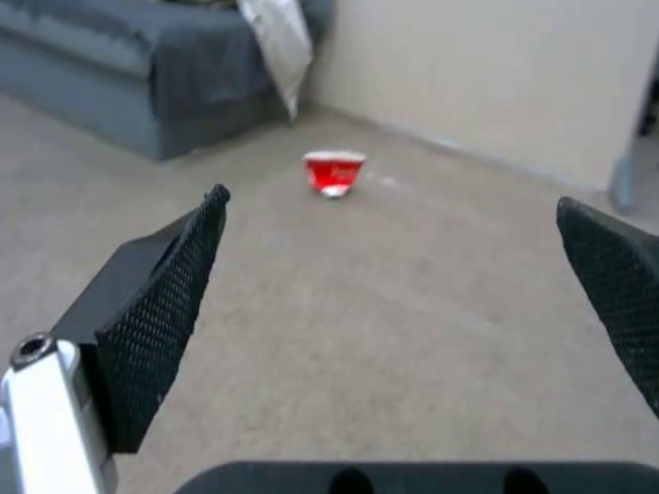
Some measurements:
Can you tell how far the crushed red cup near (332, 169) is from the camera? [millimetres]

Roughly 989 mm.

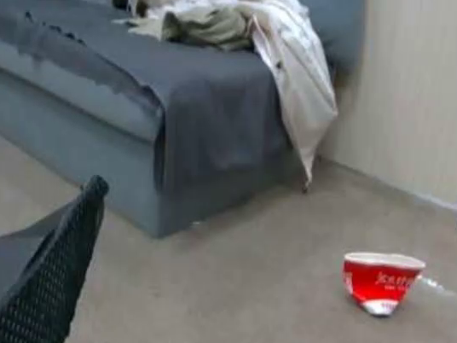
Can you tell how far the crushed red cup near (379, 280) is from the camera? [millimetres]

Roughly 773 mm.

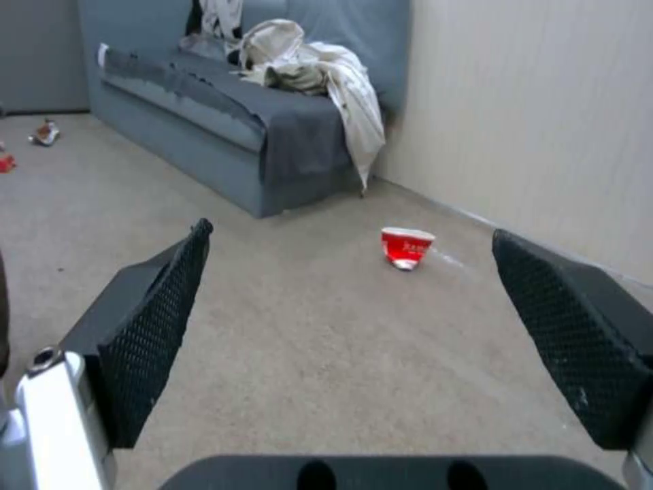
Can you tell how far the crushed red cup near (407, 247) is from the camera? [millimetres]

Roughly 951 mm.

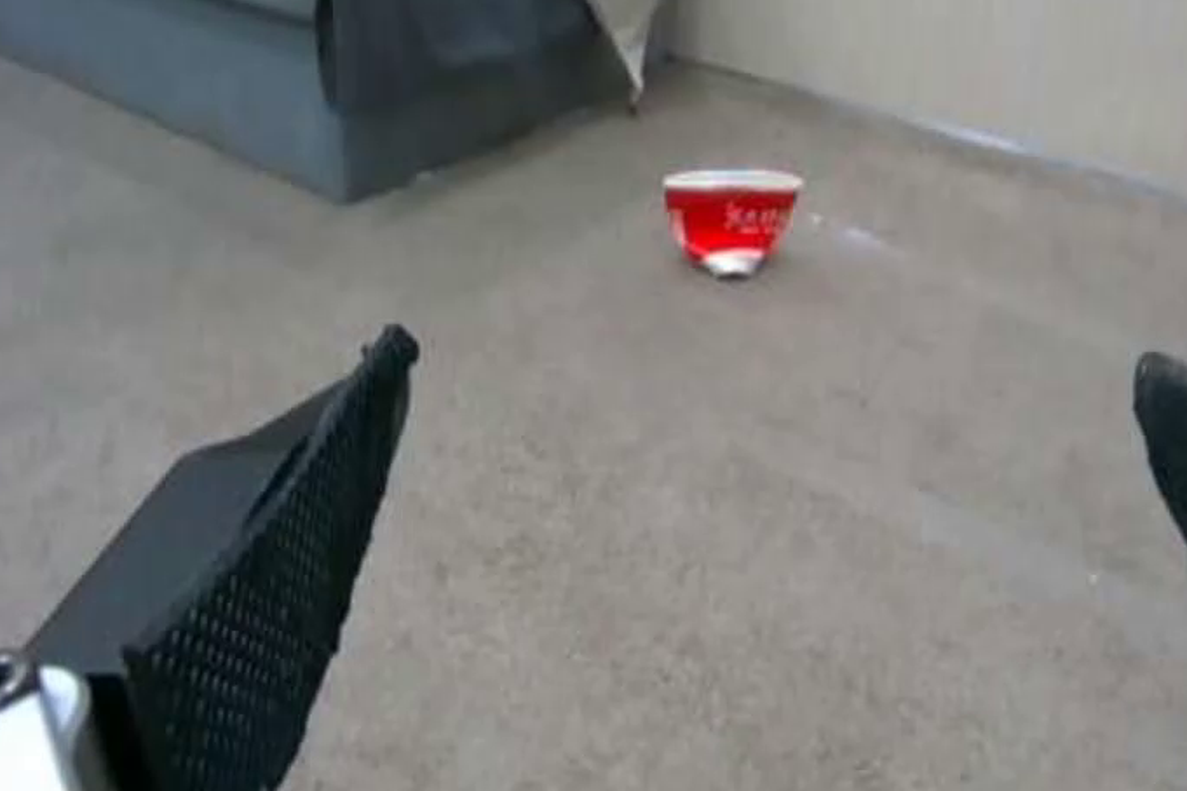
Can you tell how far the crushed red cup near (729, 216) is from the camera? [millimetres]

Roughly 939 mm.

